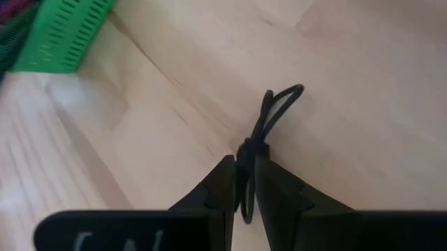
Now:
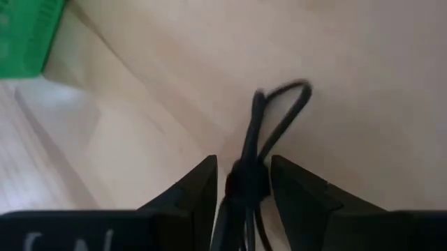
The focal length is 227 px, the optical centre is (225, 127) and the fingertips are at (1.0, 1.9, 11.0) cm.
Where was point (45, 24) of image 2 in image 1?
[88, 30]
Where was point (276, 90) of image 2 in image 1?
[281, 91]
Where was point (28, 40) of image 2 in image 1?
[72, 42]
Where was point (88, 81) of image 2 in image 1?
[120, 80]
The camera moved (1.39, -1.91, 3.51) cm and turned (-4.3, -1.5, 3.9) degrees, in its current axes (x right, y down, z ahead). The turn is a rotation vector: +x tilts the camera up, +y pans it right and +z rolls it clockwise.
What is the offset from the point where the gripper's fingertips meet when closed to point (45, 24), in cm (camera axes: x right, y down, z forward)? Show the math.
Match in image 1: (88, 30)
Lens distortion: small
With the camera's turn undone = (88, 30) rotated by (4.3, 1.5, -3.9) degrees = (85, 21)
Shift in x = 85 - 45 = 40 px
Pixels from centre = 85 - 225 = -140 px
Depth = (focal length * move right - pixels from centre * move ahead) / shift = (227 * 1.39 - (-140) * 3.51) / 40 = (315.53 - (-491.4)) / 40 = 806.93 / 40 = 20.2 cm
Right of the camera ≈ -16.2 cm
Down from the camera ≈ -9.4 cm
From the fingertips = (right, down, depth) - fingertips = (-16.2, -9.4, 20.2) - (1.0, 1.9, 11.0) = (-17.2, -11.3, 9.2) cm
Between the fingers? no
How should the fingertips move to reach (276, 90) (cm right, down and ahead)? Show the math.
Match in image 1: (281, 91)
Lens distortion: small
With the camera's turn undone = (281, 91) rotated by (4.3, 1.5, -3.9) degrees = (285, 69)
Shift in y = 69 - 90 = -21 px
Pixels from centre = 69 - 127 = -58 px
Depth = (focal length * move down - pixels from centre * move ahead) / shift = (227 * (-1.91) - (-58) * 3.51) / (-21) = (-433.57 - (-203.58)) / (-21) = -229.99 / (-21) = 11.0 cm
Right of the camera = (x - centre x) * depth / focal length = (276 - 225) * 11.0 / 227 = 2.5 cm
Down from the camera = (y - centre y) * depth / focal length = (90 - 127) * 11.0 / 227 = -1.8 cm
From the fingertips = (right, down, depth) - fingertips = (2.5, -1.8, 11.0) - (1.0, 1.9, 11.0) = (1.5, -3.7, 0.0) cm
Between the fingers? no
